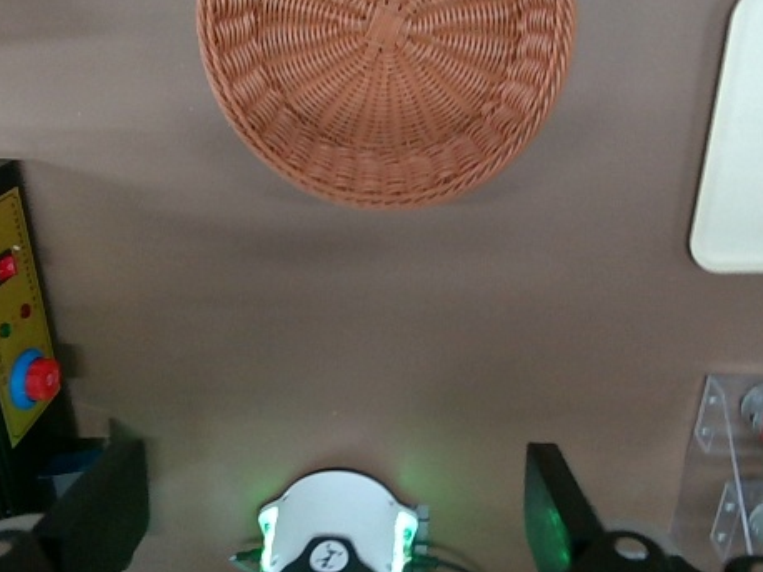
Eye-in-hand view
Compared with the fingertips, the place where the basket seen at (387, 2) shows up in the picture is higher.
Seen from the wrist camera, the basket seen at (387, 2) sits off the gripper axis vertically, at 19 centimetres up.
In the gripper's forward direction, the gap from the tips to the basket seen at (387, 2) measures 41 centimetres.
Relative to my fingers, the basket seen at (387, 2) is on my right.
